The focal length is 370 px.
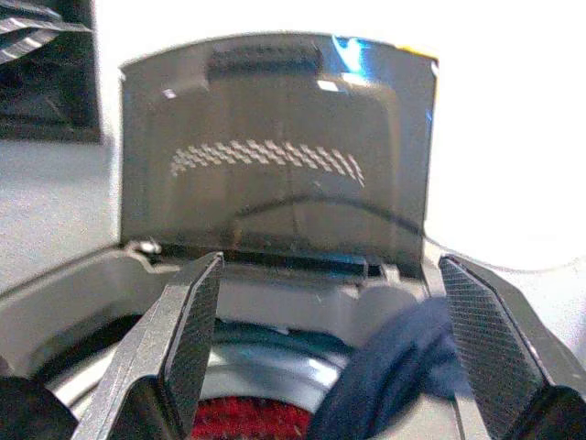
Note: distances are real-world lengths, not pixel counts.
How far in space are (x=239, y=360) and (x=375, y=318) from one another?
0.651 feet

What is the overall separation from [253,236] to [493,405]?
1.382ft

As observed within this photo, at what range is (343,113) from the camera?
46.6 cm

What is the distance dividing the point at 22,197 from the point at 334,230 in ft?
1.80

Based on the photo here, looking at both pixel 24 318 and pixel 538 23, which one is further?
pixel 538 23

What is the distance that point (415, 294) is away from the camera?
0.40m

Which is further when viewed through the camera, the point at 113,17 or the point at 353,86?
the point at 113,17

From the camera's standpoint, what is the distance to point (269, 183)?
483 mm

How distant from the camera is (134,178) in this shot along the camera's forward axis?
538 millimetres

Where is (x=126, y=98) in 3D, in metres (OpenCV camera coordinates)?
(-0.244, -0.172, 0.543)

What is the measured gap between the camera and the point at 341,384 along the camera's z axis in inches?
11.31

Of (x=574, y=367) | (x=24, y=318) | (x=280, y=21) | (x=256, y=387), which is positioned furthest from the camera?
(x=280, y=21)

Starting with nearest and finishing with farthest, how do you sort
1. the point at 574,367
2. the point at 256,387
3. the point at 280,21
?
1. the point at 574,367
2. the point at 256,387
3. the point at 280,21

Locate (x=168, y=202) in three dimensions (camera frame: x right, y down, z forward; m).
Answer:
(-0.174, -0.018, 0.521)

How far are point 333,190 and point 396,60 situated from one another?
177 millimetres

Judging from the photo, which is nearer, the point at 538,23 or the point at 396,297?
the point at 396,297

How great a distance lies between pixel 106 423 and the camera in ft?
0.20

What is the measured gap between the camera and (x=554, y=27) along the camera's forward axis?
55.5 centimetres

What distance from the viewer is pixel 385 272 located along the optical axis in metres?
0.43

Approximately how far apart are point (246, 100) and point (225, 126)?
45mm

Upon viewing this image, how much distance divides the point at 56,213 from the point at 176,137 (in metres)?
0.33

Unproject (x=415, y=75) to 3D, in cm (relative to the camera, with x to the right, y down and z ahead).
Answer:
(15.2, -17.1, 45.1)

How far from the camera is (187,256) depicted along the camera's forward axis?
0.52 meters
